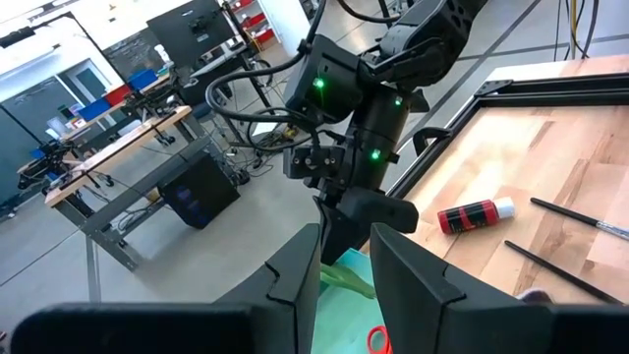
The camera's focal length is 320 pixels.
What side-to-side motion aligns the claw with the white cap at pixel (505, 206)? Round it.
25 cm right
Project the fingertip-to-white cap at pixel (505, 206) vector onto the approach axis: how long is it? Round it.
about 30 cm
